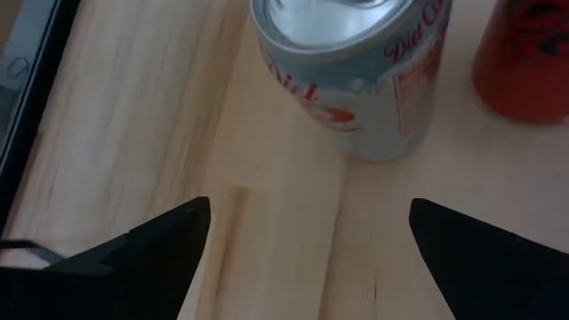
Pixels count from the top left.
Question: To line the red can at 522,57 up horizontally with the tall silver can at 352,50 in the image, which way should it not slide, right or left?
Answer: Right

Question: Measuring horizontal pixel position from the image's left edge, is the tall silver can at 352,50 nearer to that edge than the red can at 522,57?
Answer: Yes

